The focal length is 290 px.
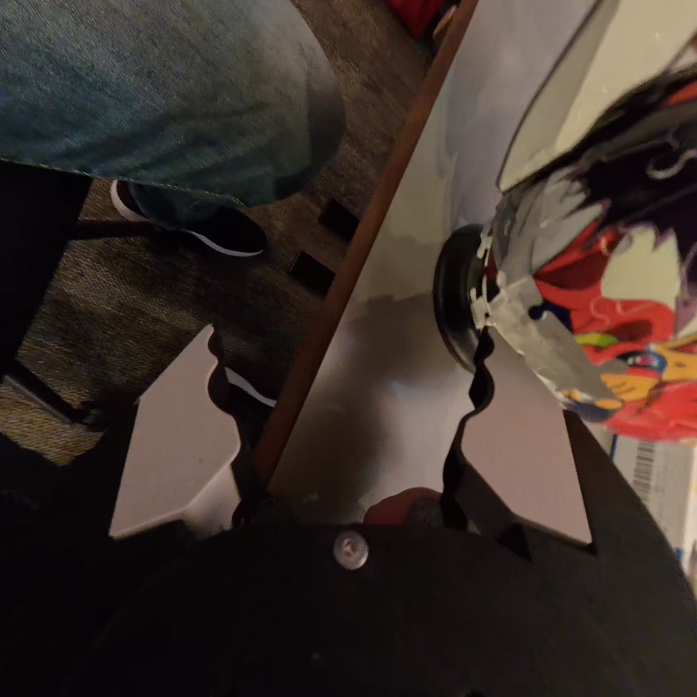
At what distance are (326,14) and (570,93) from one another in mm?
1298

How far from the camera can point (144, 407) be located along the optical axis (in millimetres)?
82

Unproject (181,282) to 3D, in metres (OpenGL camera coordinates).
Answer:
(-0.398, 0.157, -0.696)

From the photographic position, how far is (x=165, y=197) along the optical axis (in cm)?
45.6

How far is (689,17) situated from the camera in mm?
71

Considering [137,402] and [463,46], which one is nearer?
[137,402]

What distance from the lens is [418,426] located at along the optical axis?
0.148 metres

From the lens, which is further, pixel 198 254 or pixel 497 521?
pixel 198 254

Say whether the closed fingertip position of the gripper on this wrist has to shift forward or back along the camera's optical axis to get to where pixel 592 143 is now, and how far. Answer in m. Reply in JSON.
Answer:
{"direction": "back", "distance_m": 0.065}

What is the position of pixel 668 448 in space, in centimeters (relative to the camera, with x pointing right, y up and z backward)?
(25.0, -7.8, -22.8)

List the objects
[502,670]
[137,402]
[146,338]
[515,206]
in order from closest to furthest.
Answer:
1. [502,670]
2. [137,402]
3. [515,206]
4. [146,338]

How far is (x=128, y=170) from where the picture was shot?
20.8 centimetres

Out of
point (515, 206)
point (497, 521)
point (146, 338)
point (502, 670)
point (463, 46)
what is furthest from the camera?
point (146, 338)

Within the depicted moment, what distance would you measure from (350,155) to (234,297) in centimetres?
61.1

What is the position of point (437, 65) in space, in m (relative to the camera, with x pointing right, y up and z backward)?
(0.059, 0.185, -0.192)

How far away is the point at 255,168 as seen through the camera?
24.8 centimetres

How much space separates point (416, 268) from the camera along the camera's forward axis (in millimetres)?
150

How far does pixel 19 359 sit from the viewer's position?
556 mm

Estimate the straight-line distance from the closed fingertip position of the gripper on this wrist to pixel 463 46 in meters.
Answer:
0.179

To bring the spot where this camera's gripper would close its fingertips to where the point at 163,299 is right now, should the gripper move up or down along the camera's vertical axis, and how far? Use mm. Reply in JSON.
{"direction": "up", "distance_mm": 99}

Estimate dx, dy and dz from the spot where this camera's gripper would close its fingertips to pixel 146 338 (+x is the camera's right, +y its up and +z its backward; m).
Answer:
(-0.454, 0.008, -0.505)

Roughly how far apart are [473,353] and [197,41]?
0.800 ft

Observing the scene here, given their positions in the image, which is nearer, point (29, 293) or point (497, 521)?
point (497, 521)

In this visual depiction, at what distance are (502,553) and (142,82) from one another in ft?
0.877

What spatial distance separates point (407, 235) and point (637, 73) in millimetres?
86

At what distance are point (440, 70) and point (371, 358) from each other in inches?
7.47

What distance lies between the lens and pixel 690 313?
0.071 meters
